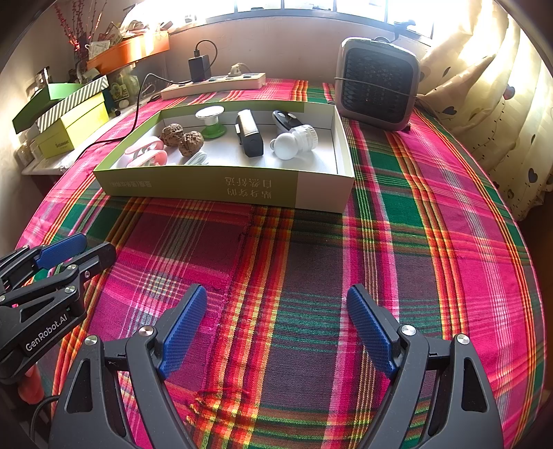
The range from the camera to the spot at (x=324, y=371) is 9.2 cm.
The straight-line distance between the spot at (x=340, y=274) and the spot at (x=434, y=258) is 8.2 cm.
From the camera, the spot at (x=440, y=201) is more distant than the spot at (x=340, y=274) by 4.0 cm.
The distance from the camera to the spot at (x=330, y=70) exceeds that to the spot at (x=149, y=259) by 30.6 cm.
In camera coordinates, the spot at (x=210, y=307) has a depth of 11.4 cm.
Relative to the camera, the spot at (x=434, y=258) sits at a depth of 12.9 cm.
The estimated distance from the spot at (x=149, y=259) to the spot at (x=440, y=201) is 26.5 cm.
